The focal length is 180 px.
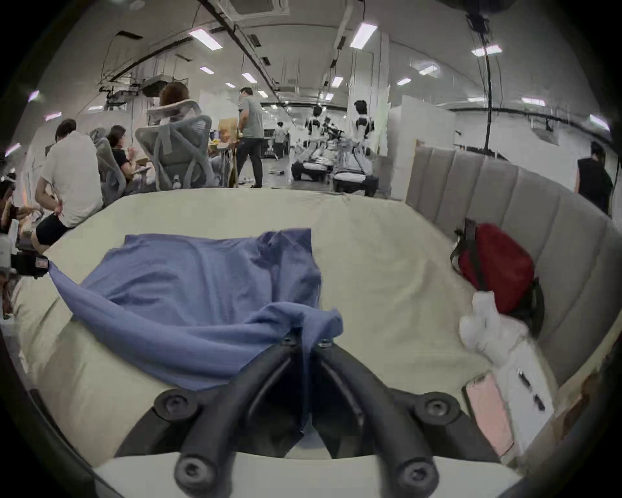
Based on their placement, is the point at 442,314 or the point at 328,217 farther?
the point at 328,217

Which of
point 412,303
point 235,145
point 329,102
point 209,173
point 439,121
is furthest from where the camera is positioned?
point 329,102

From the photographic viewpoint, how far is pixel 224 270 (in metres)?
0.334

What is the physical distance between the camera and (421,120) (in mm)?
2015

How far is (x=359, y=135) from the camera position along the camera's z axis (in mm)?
2247

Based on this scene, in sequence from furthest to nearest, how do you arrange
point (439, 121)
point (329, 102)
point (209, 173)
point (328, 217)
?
point (329, 102)
point (439, 121)
point (209, 173)
point (328, 217)

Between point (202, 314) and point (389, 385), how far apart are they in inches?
11.47

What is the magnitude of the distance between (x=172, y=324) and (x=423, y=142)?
1.222 metres

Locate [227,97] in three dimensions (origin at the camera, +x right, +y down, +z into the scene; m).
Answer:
(-3.388, -6.138, 5.274)

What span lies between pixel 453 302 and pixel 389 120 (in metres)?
3.541

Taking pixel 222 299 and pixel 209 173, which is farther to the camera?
pixel 209 173

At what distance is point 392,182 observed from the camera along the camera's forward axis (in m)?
2.629

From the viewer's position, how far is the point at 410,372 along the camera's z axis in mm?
200

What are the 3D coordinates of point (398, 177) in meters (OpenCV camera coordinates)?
(1.385, -1.129, 2.569)

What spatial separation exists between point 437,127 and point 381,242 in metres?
2.976

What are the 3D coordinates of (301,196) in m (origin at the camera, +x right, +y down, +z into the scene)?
(-0.047, -0.252, 0.853)

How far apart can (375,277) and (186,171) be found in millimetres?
1227

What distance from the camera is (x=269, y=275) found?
12.48 inches

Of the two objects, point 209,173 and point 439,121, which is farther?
point 439,121

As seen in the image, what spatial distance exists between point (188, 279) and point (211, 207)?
0.453 m

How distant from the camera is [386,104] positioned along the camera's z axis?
2457 mm

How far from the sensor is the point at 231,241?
42.7cm

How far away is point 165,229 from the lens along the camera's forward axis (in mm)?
481
